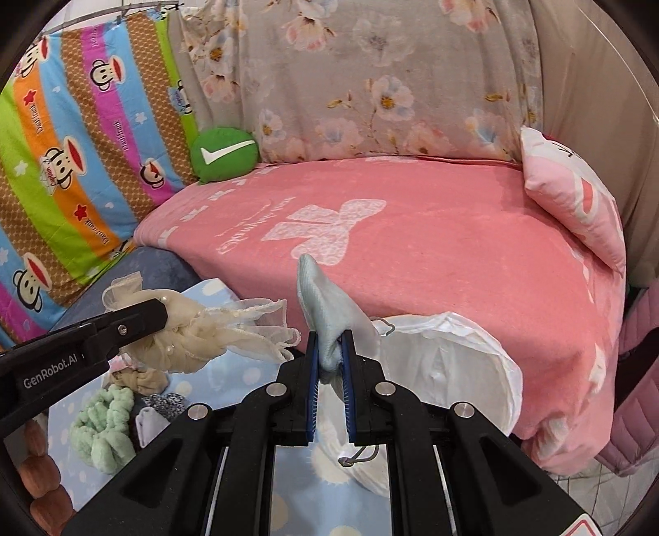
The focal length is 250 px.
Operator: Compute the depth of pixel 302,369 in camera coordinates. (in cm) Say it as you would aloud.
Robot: Nine centimetres
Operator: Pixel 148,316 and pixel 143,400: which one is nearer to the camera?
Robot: Pixel 148,316
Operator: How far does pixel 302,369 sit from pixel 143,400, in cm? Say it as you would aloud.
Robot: Thirty-eight centimetres
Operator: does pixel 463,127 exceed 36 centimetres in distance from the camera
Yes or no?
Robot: Yes
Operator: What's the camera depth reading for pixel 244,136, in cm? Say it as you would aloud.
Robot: One hundred eleven centimetres
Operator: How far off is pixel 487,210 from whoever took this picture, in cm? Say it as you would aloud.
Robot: Forty-nine centimetres
